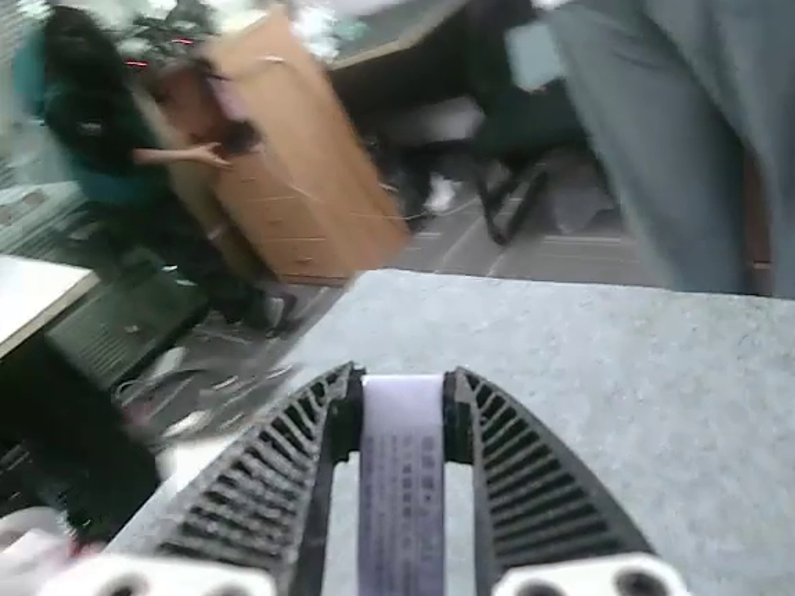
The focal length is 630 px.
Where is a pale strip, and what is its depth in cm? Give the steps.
Location: (400, 499)
Edges: (358, 499), (443, 499)
Size in the image = 443 - 358 = 85 px
Real size ~ 1.6 cm
Depth = focal length * real size / size in the image = 630 * 1.6 / 85 = 11.9 cm
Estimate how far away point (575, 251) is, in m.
1.82
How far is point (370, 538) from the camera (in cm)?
11.9
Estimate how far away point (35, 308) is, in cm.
132.9
